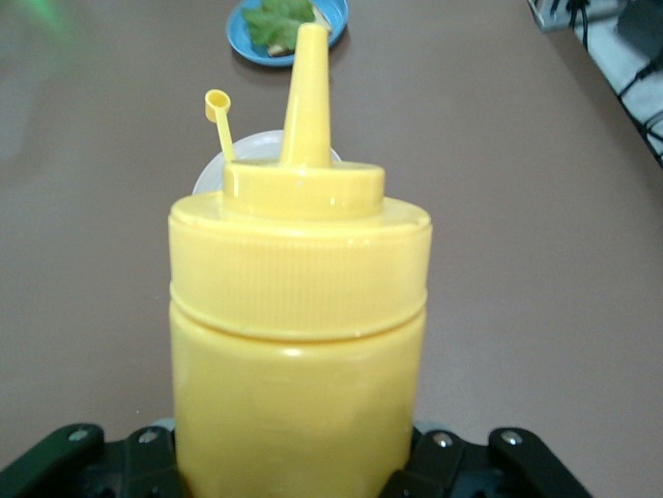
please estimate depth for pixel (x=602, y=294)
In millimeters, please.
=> 404 mm
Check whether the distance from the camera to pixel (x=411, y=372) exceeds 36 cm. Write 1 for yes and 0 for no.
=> 0
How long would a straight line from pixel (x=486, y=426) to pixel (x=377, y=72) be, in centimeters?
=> 48.8 cm
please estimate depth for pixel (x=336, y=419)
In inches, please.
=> 3.0 in
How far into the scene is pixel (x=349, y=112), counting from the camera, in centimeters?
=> 56.4 cm
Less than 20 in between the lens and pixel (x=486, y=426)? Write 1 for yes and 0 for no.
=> 1
